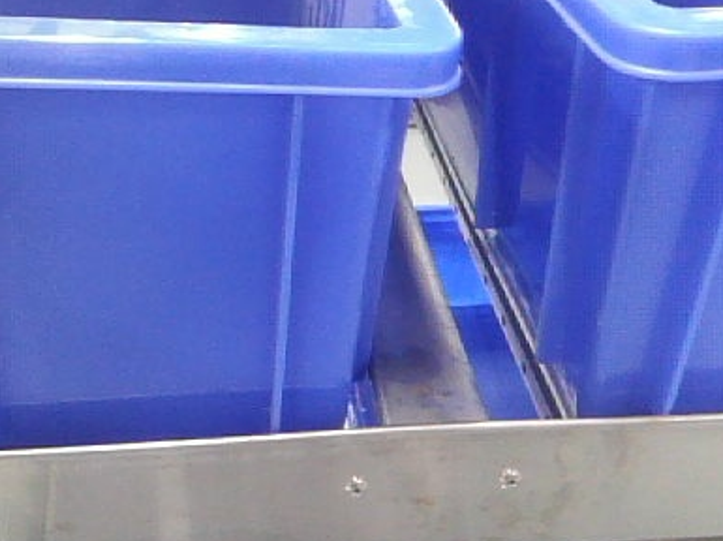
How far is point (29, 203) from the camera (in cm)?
28.3
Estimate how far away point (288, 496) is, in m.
0.34
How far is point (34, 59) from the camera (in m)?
0.24
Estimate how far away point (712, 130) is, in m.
0.29
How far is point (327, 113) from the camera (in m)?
0.28
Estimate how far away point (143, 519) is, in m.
0.34
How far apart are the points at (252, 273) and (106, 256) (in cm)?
4.8
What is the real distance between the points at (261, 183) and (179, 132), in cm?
3.0
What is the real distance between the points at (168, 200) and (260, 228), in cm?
3.1
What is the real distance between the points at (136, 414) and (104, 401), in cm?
1.3
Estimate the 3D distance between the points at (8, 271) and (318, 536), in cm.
15.7
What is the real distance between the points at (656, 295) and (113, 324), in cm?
18.8
